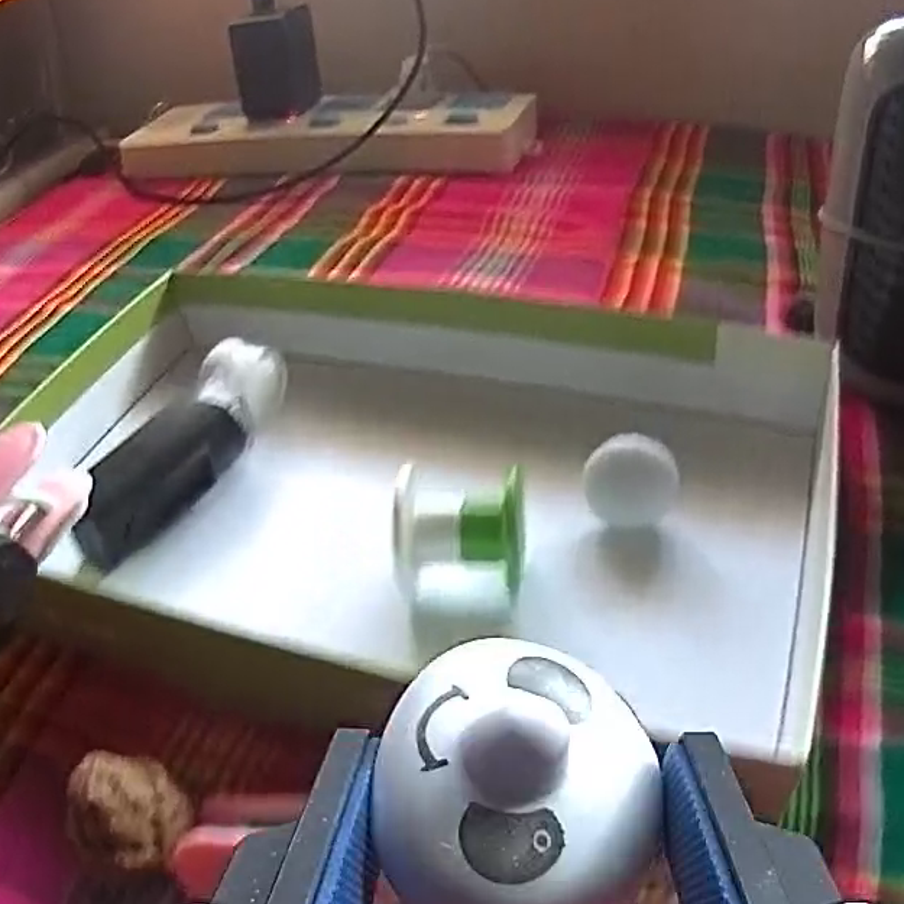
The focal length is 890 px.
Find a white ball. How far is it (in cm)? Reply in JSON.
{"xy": [631, 479], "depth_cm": 23.5}
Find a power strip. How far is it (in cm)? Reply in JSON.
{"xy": [469, 132], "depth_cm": 43.6}
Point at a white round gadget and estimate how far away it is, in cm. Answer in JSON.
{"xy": [518, 804], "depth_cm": 10.4}
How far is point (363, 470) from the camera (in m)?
0.270
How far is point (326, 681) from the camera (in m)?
0.182
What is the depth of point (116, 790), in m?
0.165
